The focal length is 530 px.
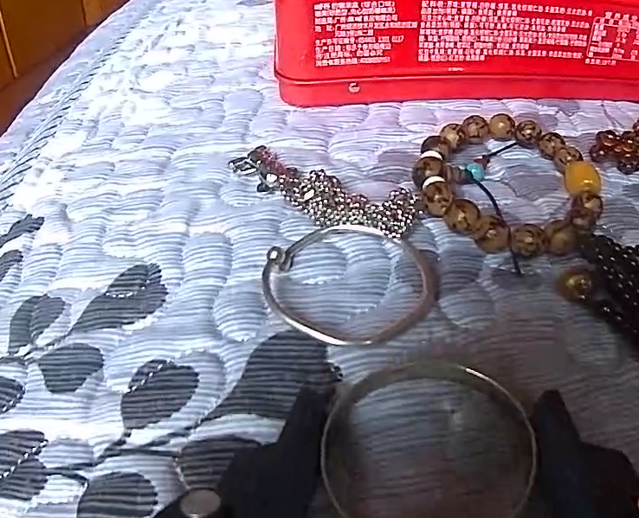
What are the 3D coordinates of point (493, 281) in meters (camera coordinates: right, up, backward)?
(0.052, -0.007, -0.153)

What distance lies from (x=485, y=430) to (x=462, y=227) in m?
0.068

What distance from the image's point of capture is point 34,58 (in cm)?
147.8

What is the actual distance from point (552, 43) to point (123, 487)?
0.236 meters

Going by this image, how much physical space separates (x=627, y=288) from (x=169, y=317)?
13.2 cm

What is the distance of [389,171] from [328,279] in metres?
0.058

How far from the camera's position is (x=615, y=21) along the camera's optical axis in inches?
7.93

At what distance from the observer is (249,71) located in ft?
0.878

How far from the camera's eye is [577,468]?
81 millimetres

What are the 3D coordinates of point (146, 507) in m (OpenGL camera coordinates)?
(-0.043, -0.056, -0.111)

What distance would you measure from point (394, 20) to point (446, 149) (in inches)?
2.44

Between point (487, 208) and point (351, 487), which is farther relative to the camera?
point (487, 208)

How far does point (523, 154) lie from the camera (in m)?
0.201

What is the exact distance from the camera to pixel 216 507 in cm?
7.4

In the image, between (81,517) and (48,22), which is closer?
(81,517)

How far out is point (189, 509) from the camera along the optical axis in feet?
0.239

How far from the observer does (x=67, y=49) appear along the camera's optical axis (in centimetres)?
161.5

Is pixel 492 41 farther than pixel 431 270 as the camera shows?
Yes

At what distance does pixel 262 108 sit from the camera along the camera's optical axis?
23.8 centimetres

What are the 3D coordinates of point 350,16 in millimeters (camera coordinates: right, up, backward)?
(9, 99, -203)

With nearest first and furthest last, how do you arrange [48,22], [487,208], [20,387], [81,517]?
[81,517], [20,387], [487,208], [48,22]

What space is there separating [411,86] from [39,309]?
0.175 metres

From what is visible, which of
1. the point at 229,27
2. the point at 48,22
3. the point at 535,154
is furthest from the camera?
the point at 48,22
